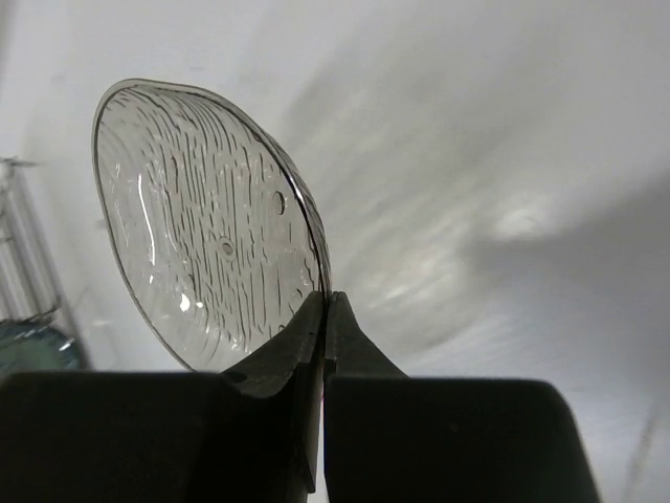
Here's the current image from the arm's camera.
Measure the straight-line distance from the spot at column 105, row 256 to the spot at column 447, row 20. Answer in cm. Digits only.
37.6
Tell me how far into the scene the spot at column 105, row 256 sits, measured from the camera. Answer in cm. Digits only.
40.0
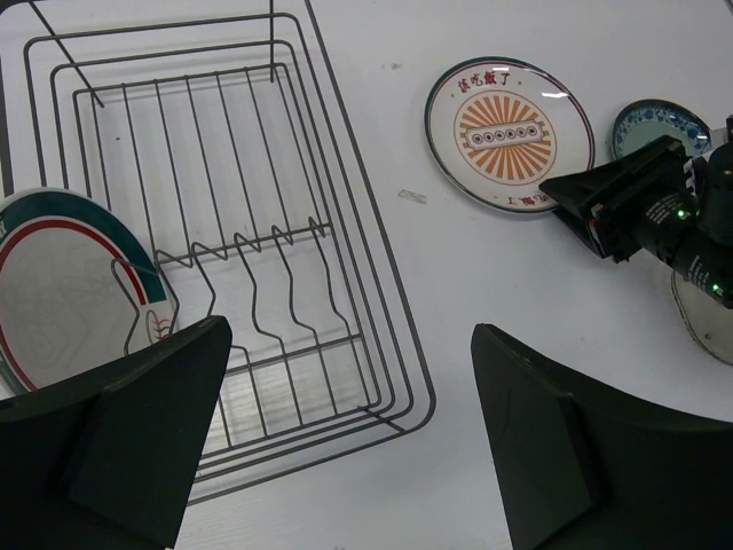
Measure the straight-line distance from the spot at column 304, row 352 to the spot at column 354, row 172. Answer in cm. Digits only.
19.4
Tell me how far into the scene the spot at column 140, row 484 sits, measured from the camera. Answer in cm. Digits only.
9.5
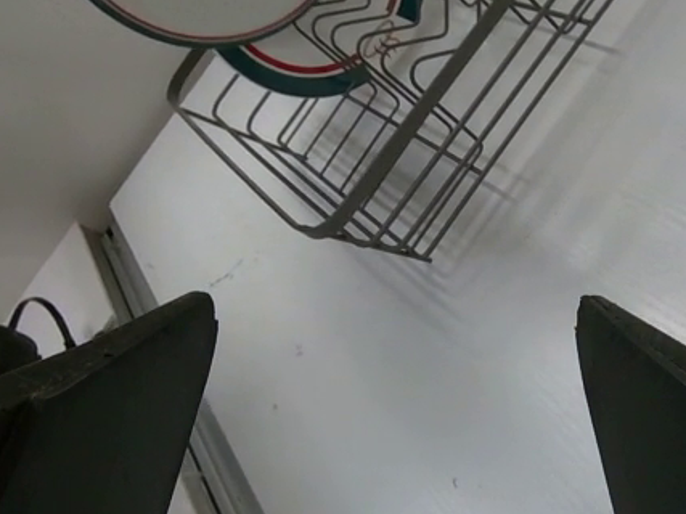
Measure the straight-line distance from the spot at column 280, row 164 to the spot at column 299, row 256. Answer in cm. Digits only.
10.3
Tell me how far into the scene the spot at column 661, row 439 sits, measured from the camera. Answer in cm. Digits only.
9.3
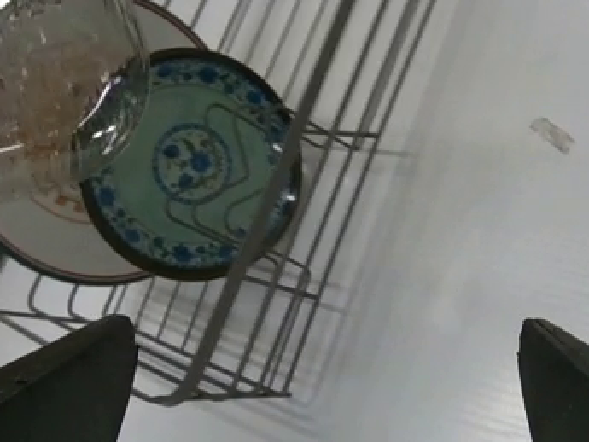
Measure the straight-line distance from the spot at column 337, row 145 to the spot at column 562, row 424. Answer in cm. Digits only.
37.4
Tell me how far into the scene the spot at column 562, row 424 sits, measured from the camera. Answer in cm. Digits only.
11.4
